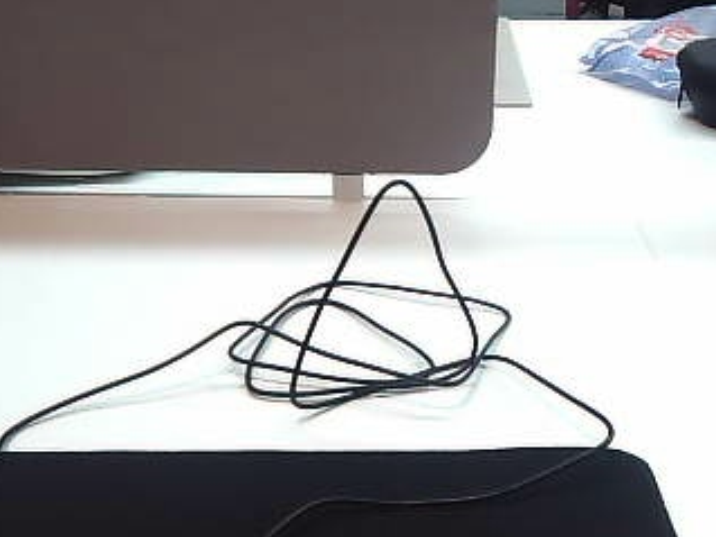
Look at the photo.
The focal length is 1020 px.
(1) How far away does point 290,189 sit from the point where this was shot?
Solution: ~30.1 inches
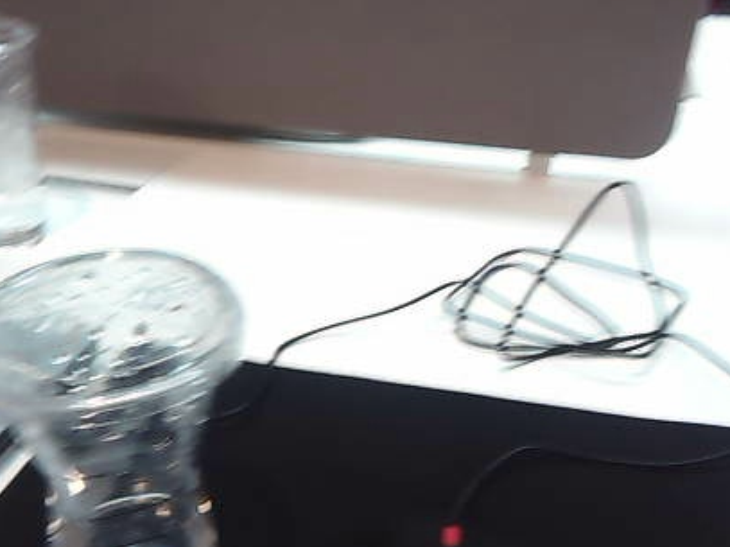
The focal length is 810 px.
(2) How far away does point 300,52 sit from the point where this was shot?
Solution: ~28.0 inches
